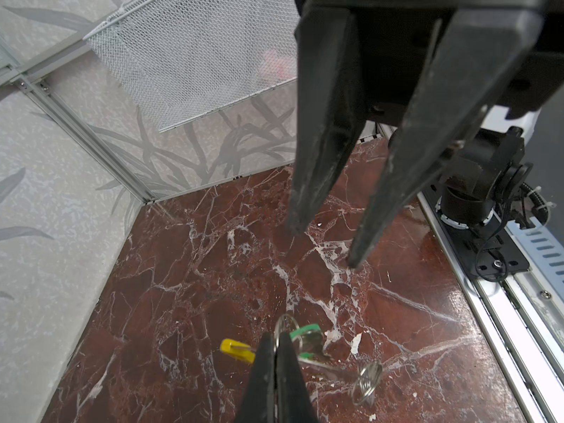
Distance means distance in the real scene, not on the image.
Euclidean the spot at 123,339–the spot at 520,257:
662 millimetres
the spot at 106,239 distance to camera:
631 millimetres
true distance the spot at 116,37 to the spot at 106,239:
455 millimetres
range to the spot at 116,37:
431 millimetres
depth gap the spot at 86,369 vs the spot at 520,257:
120 millimetres
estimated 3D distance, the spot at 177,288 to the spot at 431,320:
448 millimetres
